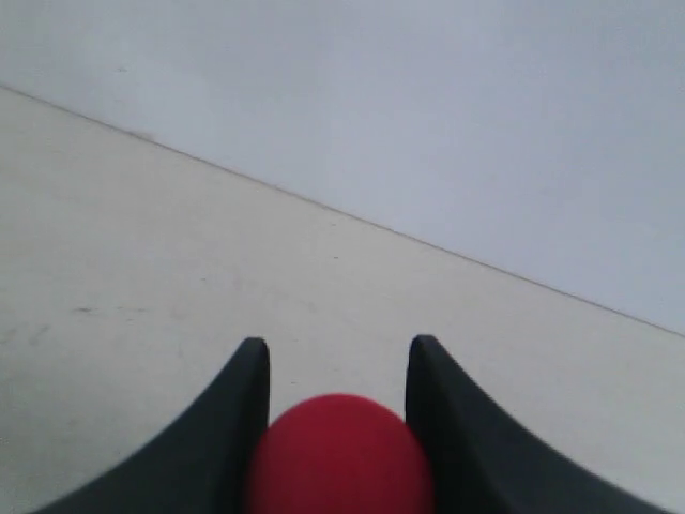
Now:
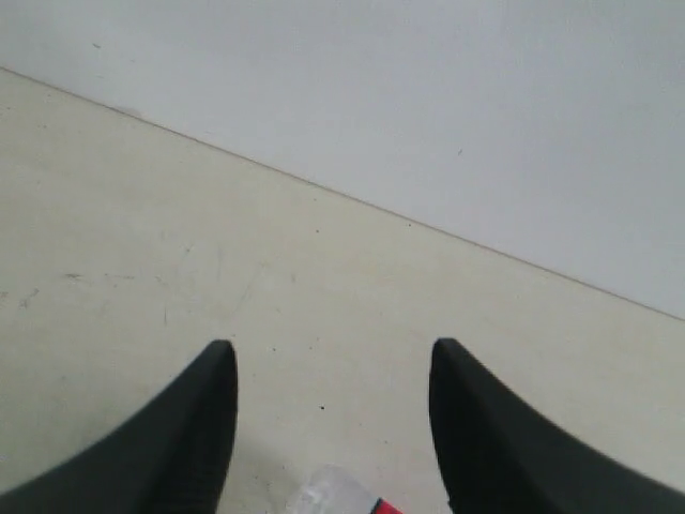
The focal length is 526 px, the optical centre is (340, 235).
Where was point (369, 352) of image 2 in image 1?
[391, 383]
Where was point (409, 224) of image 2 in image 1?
[426, 248]
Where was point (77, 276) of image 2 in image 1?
[88, 309]
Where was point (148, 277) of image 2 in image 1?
[162, 309]
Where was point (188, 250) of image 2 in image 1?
[203, 279]
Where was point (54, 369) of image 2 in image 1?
[65, 410]
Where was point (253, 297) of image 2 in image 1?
[270, 327]
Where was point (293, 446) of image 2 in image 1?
hidden
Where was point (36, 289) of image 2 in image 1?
[46, 324]
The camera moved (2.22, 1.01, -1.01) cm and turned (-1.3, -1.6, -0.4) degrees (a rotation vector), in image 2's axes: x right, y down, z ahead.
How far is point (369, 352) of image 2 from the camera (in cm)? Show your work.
Same point in image 1: (391, 383)
Lens distortion: small
With the camera's turn undone = (391, 383) rotated by (1.3, 1.6, 0.4) degrees = (405, 371)
Parallax in x = 405 − 369 = 36 px
Pixels from centre = 405 − 340 = 65 px
Depth = (focal length × move right − pixels from centre × move ahead) / parallax = (526 × 2.22 − 65 × (-1.01)) / 36 = (1167.72 − (-65.65)) / 36 = 1233.37 / 36 = 34.3 cm
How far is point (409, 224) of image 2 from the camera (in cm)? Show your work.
Same point in image 1: (426, 248)
Lens distortion: small
With the camera's turn undone = (426, 248) rotated by (1.3, 1.6, 0.4) degrees = (441, 237)
Parallax in x = 441 − 409 = 32 px
Pixels from centre = 441 − 340 = 101 px
Depth = (focal length × move right − pixels from centre × move ahead) / parallax = (526 × 2.22 − 101 × (-1.01)) / 32 = (1167.72 − (-102.01)) / 32 = 1269.73 / 32 = 39.7 cm
